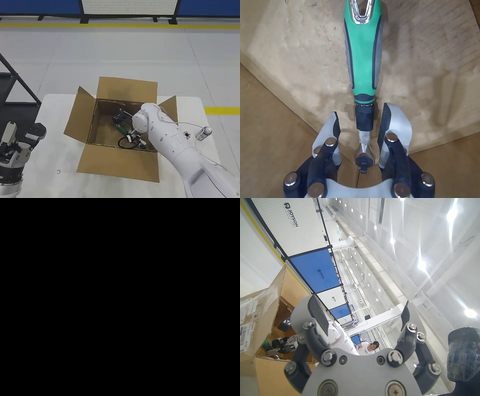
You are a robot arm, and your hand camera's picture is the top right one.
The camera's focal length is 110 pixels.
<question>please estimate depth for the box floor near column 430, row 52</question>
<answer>10.4 cm</answer>
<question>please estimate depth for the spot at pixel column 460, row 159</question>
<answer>12.0 cm</answer>
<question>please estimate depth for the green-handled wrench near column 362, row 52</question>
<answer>8.4 cm</answer>
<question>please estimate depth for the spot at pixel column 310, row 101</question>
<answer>15.2 cm</answer>
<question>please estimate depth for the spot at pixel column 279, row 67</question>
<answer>13.6 cm</answer>
